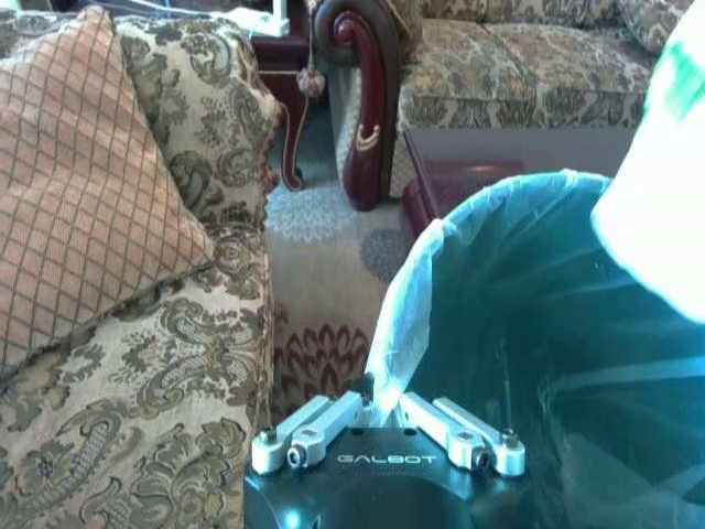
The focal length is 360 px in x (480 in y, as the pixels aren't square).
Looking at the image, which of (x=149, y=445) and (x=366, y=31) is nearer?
(x=149, y=445)

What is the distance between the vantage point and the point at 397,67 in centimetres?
124.0

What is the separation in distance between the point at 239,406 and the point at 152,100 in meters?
0.48

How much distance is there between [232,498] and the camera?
46.7cm

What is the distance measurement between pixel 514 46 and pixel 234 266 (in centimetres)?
138.4

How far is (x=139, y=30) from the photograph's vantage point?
2.333ft

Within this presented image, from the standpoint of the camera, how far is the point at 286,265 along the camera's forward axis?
4.246 ft

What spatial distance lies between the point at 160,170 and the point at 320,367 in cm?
61.8

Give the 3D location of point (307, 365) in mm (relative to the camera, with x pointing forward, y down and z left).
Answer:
(1082, 228, 153)

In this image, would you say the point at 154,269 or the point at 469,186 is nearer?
the point at 154,269

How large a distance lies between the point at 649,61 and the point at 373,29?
122.6 centimetres

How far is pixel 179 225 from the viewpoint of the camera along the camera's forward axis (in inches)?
24.69

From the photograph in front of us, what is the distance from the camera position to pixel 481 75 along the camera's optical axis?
129.2 cm

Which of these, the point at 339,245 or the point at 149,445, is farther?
the point at 339,245

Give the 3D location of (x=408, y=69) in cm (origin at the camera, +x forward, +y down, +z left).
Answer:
(128.6, -52.9, -18.1)

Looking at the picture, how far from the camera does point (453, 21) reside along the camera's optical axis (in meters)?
1.62

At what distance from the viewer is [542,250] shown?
0.22 meters

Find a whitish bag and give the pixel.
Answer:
(518, 332)
